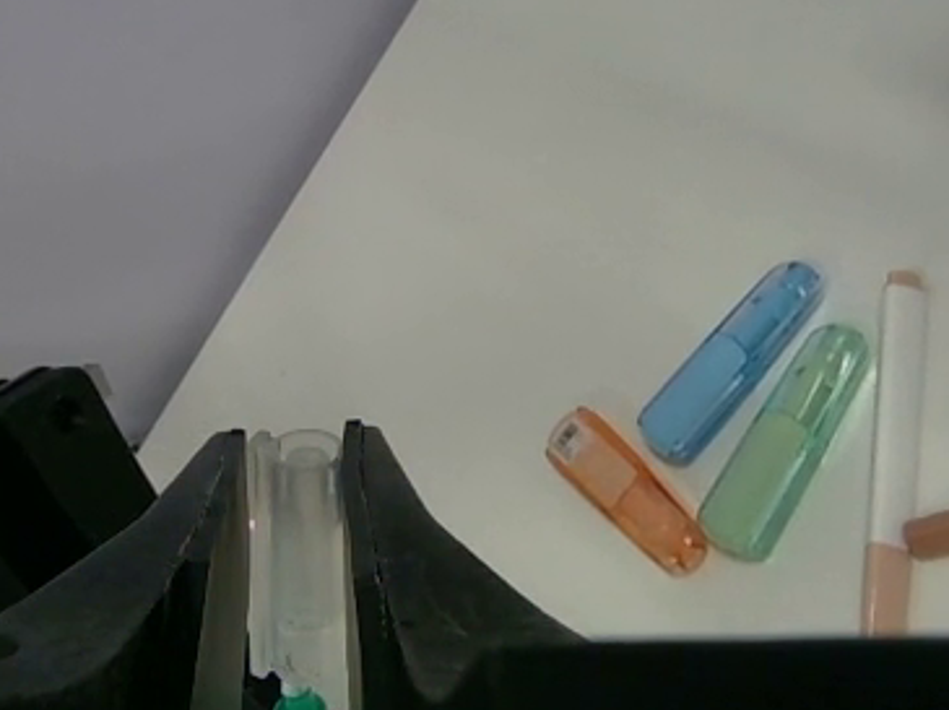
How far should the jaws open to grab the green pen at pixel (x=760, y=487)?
2.4 centimetres
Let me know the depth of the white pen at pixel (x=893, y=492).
31.2 centimetres
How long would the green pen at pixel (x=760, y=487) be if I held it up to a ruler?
8.6 centimetres
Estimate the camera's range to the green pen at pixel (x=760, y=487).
34.4 centimetres
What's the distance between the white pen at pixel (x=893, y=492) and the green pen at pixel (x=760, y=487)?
4.2 centimetres
